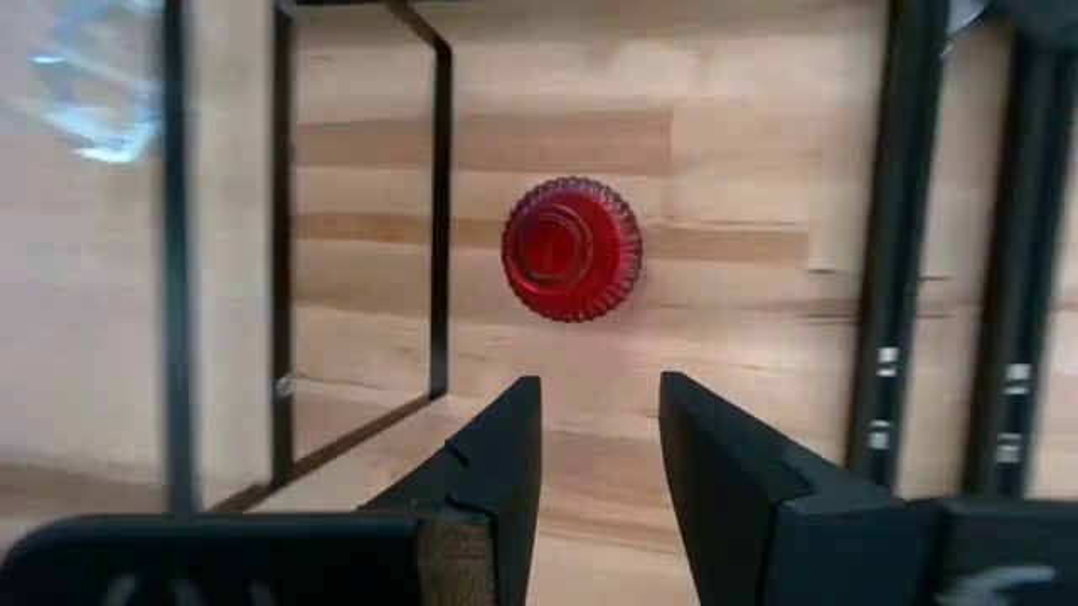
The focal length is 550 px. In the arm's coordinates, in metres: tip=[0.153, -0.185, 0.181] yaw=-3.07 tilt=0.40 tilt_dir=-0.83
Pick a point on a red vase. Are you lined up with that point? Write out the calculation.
Red vase: at (571, 249)
Going straight down, the gripper lands at: (660, 321)
Gap right in the image ≈ -0.026 m
Gap up in the image ≈ 0.034 m
Image right, in the arm's axes = (cos(yaw), sin(yaw)) = (cos(-3.07), sin(-3.07)) = (-0.997, -0.072)
Image up, in the arm's axes = (-sin(yaw), cos(yaw)) = (0.072, -0.997)
Move = gap right · image right + gap up · image up = -0.026 · (-0.997, -0.072) + 0.034 · (0.072, -0.997) = (0.028, -0.032) m
New position = tip + move = (0.153, -0.185) + (0.028, -0.032) = (0.181, -0.217) m
Length of the move = √(0.028² + (-0.032)²) = 0.043 m
Lined up (within 0.02 m)? 0.043 ≥ 0.02, so no
